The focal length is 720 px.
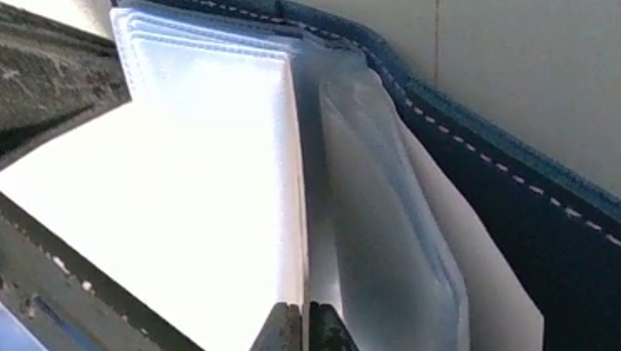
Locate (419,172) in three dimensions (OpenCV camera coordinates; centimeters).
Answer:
(1.8, 0.0, 12.1)

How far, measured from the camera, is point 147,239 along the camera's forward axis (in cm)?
25.0

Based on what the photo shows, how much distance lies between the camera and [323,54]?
130 mm

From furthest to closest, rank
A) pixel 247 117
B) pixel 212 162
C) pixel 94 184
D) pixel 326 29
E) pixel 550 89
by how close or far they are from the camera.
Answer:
pixel 94 184 > pixel 212 162 > pixel 247 117 > pixel 326 29 > pixel 550 89

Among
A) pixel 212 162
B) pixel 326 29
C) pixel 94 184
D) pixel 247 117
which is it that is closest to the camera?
pixel 326 29

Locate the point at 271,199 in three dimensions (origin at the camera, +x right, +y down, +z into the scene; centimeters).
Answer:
(-0.9, 0.6, 17.3)

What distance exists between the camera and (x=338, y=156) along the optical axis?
0.13 m

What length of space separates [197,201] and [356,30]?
0.09 m

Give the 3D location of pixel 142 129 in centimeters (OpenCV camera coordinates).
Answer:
(-4.9, -1.3, 21.0)

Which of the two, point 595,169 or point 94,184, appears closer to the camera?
point 595,169

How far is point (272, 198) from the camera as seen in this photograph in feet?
0.56

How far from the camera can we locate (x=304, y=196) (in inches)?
5.30

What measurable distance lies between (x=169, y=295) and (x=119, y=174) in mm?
50

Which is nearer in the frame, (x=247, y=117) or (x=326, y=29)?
(x=326, y=29)

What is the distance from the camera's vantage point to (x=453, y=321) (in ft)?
0.40

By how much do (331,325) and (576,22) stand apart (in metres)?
0.06

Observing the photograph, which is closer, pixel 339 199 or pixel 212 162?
pixel 339 199

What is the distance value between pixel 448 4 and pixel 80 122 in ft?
0.37

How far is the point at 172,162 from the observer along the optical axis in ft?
0.67

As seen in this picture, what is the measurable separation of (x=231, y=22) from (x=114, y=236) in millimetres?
151

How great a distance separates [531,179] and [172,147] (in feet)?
0.38

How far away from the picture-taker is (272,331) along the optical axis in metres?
0.12

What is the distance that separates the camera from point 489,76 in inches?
4.41
